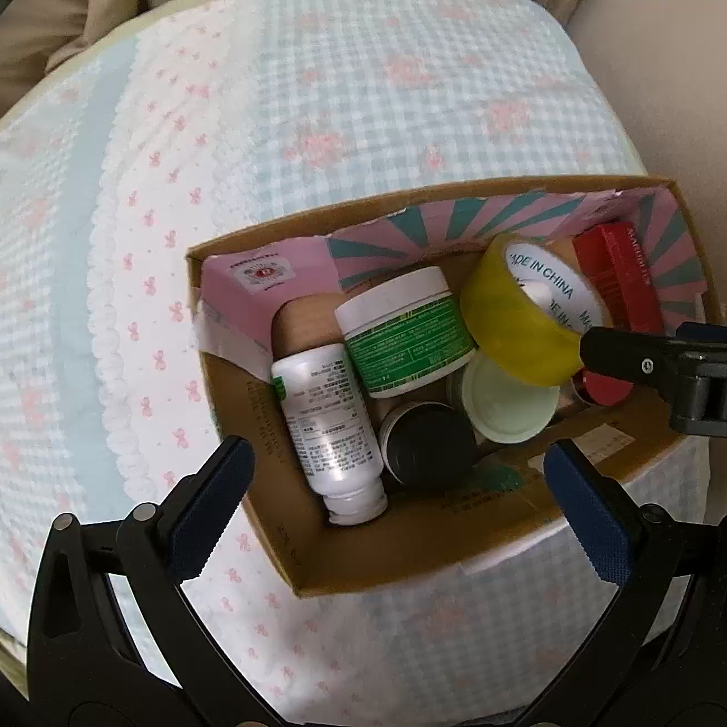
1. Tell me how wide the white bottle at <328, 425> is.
Roughly 0.046m.
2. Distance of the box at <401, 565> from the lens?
It's 0.140m away.
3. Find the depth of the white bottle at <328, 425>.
I'd say 0.179m.
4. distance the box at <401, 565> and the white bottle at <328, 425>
Somewhere around 0.082m.
